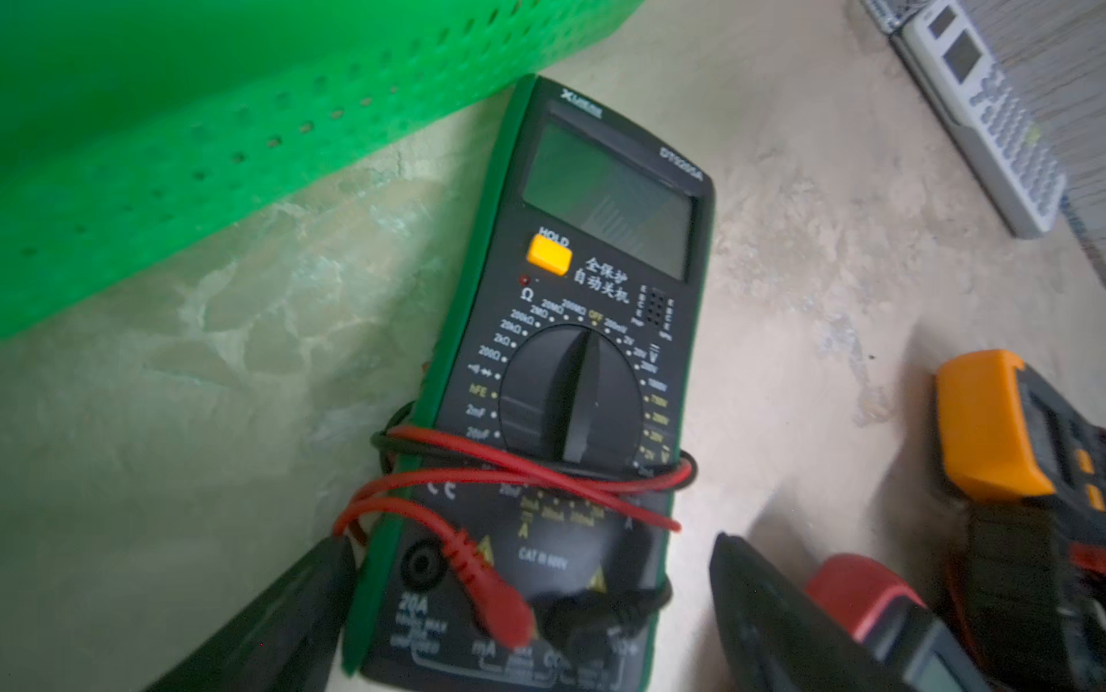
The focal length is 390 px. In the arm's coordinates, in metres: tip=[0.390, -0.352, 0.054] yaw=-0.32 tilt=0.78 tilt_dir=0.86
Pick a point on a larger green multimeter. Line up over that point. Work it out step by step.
Larger green multimeter: pixel (562, 354)
Going straight down, the gripper lands at: (535, 554)
Gap right in the image: about 0.009 m
Gap up in the image: about 0.047 m
Image right, in the arm's axes = (cos(yaw), sin(yaw)) = (cos(-0.32), sin(-0.32)) = (0.949, -0.315)
Image up, in the arm's axes = (-sin(yaw), cos(yaw)) = (0.315, 0.949)
Move = gap right * image right + gap up * image up = 0.009 * (0.949, -0.315) + 0.047 * (0.315, 0.949) = (0.023, 0.042) m
Target = tip + move = (0.390, -0.352) + (0.023, 0.042) = (0.413, -0.310) m
Length of the move = sqrt(0.023^2 + 0.042^2) = 0.048 m
Lined up to begin with (within 0.02 m)? 0.048 >= 0.02, so no
